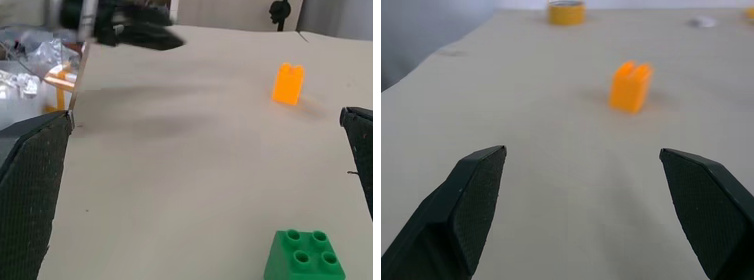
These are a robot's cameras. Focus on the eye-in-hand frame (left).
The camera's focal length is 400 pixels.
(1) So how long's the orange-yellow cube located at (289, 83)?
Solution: 5.2cm.
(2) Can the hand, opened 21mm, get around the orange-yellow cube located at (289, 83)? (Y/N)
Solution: N.
